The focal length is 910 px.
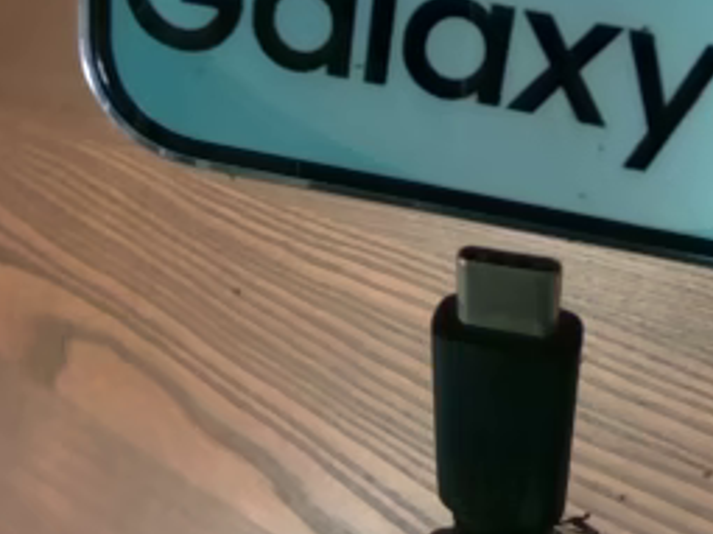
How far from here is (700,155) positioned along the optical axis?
0.062 m

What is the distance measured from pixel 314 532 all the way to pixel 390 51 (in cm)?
38.5

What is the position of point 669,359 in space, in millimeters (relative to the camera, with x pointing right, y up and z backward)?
(114, -34, -319)

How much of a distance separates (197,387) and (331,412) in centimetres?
9.5

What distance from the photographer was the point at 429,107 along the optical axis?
66 millimetres

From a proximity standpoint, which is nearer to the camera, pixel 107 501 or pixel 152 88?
pixel 152 88

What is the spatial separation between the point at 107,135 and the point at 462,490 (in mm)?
523

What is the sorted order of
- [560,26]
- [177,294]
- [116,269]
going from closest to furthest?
[560,26] < [177,294] < [116,269]

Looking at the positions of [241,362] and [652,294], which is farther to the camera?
[241,362]

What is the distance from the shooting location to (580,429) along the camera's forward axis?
0.340 meters

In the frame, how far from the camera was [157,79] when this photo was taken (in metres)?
0.071

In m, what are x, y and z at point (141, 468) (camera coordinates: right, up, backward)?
(-0.112, -0.107, -0.512)

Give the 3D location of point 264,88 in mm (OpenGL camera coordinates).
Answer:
(-7, 13, -69)

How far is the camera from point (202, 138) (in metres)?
0.068

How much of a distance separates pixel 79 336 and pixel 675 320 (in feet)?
1.210

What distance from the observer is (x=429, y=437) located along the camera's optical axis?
1.270 ft

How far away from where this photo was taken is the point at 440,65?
0.065 meters

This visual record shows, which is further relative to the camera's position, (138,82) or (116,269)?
(116,269)

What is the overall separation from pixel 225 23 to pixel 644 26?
0.031 metres

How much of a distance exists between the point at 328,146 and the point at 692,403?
27.7 cm

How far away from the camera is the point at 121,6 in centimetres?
7.1

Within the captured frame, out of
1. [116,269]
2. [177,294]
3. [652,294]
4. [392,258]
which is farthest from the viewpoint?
[116,269]

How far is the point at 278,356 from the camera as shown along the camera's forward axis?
0.453 m
